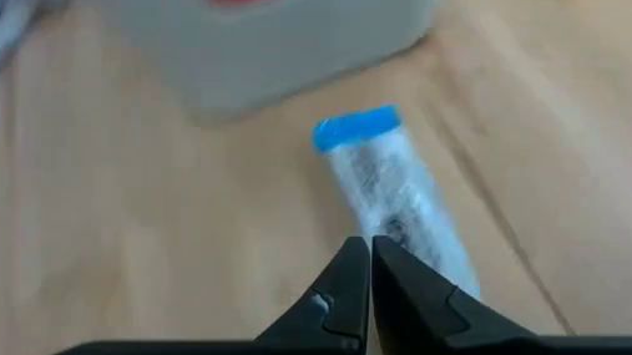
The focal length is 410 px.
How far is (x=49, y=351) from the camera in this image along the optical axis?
0.143 m

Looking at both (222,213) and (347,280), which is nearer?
(347,280)

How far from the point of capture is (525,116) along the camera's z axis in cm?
15.7

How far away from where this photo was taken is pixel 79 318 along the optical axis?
0.147 metres

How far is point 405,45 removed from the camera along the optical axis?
17.8 cm

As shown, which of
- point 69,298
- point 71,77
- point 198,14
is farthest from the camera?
point 71,77

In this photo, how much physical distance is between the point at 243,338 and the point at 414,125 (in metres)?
0.103

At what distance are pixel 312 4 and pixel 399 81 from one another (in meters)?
0.054

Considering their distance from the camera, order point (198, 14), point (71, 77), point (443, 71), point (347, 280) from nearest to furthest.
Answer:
point (347, 280)
point (198, 14)
point (443, 71)
point (71, 77)

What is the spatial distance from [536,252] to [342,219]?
68mm

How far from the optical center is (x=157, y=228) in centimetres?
16.0

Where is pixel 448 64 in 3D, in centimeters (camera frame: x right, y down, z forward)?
(5.8, -5.0, 17.6)

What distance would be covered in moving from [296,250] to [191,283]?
3.9cm

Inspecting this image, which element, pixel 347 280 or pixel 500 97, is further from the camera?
pixel 500 97

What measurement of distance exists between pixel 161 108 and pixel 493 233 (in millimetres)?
151

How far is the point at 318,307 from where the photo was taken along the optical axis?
0.067 metres

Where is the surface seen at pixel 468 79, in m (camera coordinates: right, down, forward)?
(0.065, -0.042, 0.171)

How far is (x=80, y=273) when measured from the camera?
0.156 meters

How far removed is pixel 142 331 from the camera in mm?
141

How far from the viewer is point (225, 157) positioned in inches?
6.74

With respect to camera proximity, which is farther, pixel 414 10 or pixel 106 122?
pixel 106 122

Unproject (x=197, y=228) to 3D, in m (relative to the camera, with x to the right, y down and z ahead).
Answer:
(-0.045, 0.020, 0.157)

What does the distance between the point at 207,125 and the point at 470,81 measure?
11.5 centimetres
